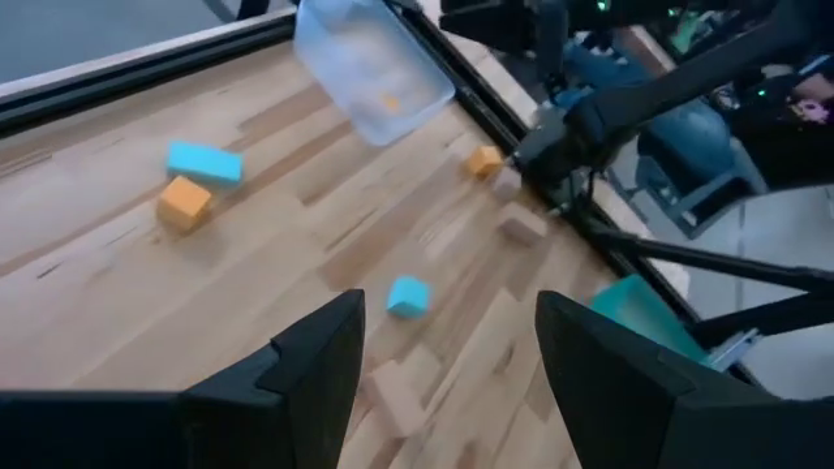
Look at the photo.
Prompt: If a reach ended at the teal block @ 203,163 instead of the plain tan block @ 395,397, which way must the arm go to fix it, left or right?
Response: right

Prompt: Suppose the teal block @ 203,163 was accidentally set down in the plain tan block @ 395,397's spot. To return it, should it go left or right in this view?
Response: left

Prompt: If a waterline drawn on the image rose steadily from its bottom edge, which of the plain tan block @ 395,397 or the teal block @ 203,163 would it reach last?
Response: the teal block

Prompt: If you rotated this photo by 180 degrees, would the plain tan block @ 395,397 be the lower of the two, compared with the teal block @ 203,163?
Response: no

